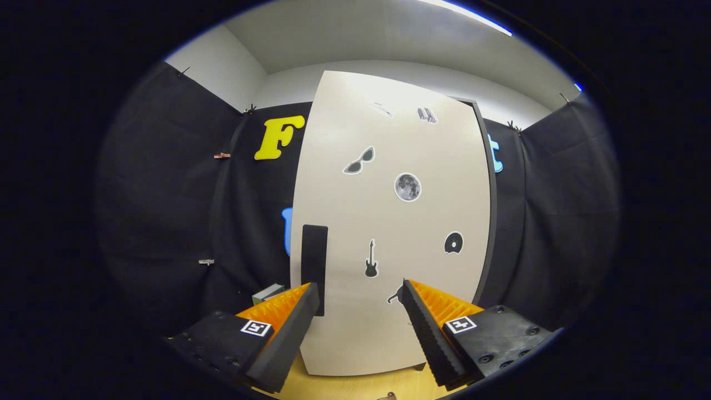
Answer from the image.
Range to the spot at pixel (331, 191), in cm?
around 24.8cm
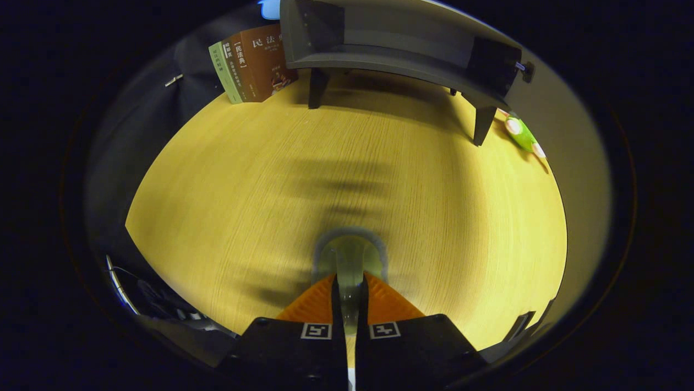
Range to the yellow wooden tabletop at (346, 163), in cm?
around 21.2cm
